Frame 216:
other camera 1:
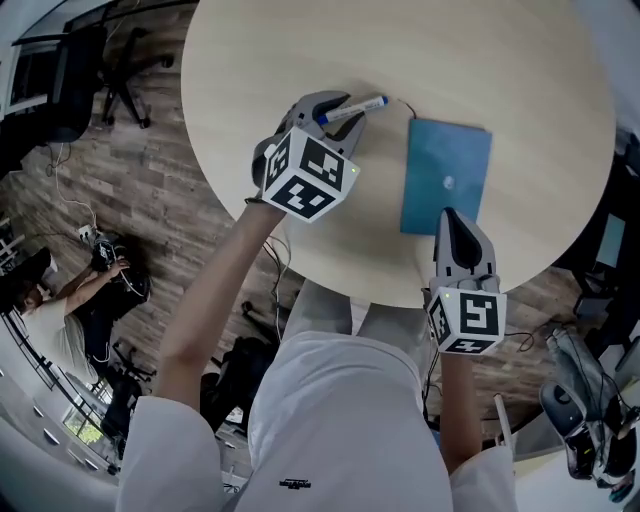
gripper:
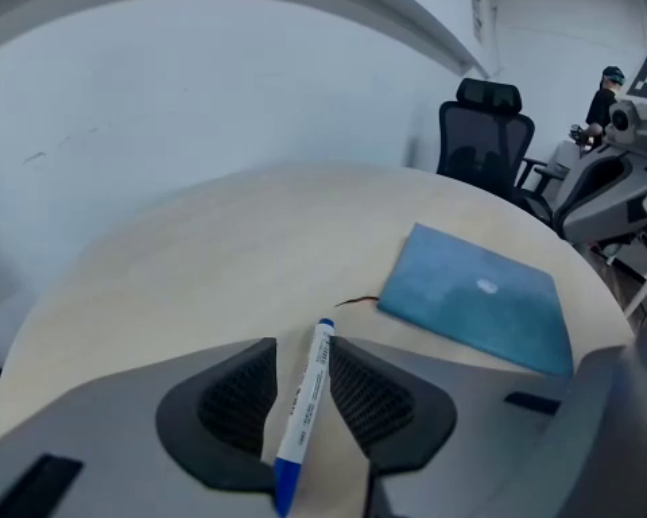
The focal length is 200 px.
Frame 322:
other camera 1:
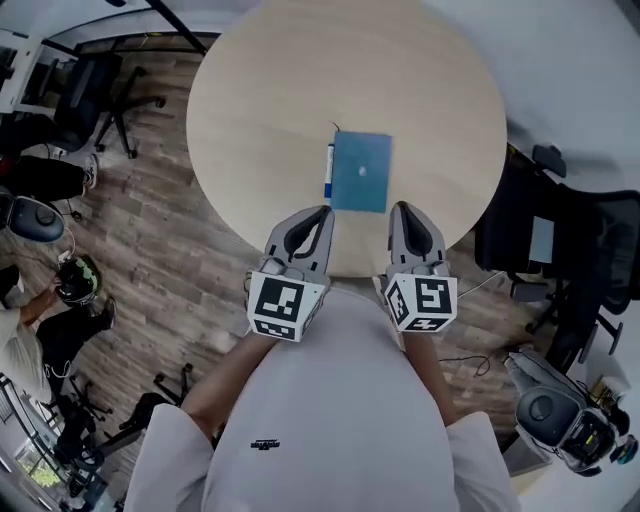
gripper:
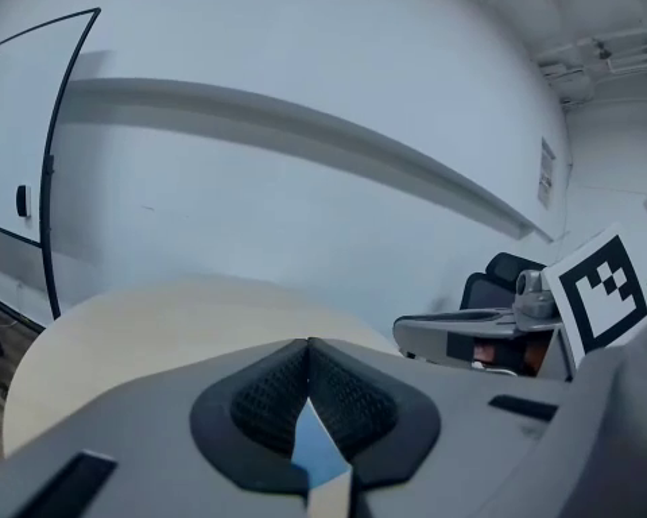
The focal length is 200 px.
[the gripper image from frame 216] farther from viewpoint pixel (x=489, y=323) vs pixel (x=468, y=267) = pixel (x=468, y=267)
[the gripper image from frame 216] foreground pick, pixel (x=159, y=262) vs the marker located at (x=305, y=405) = the marker located at (x=305, y=405)
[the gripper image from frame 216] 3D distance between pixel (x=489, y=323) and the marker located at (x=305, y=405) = 20.5 cm
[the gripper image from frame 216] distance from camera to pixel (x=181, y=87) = 37.3 cm
